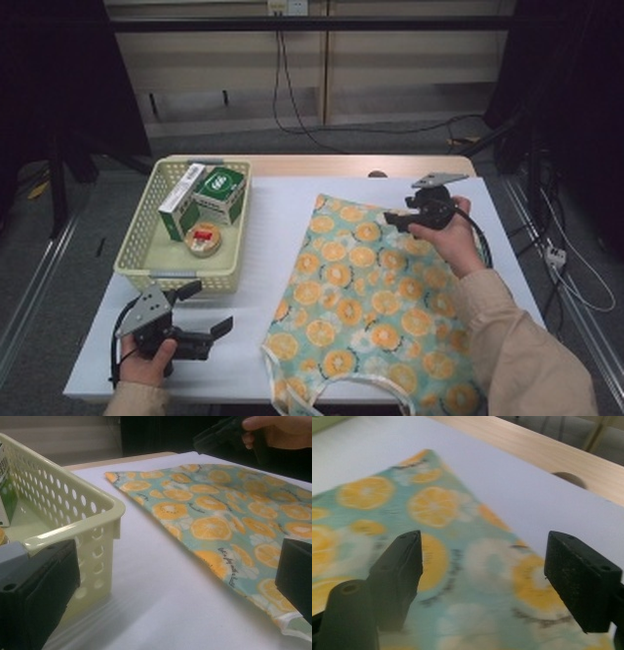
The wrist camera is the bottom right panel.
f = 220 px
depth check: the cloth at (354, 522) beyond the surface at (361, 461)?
No.

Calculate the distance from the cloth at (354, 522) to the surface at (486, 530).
approx 122 mm

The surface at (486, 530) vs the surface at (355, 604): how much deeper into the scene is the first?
My estimate is 134 mm.

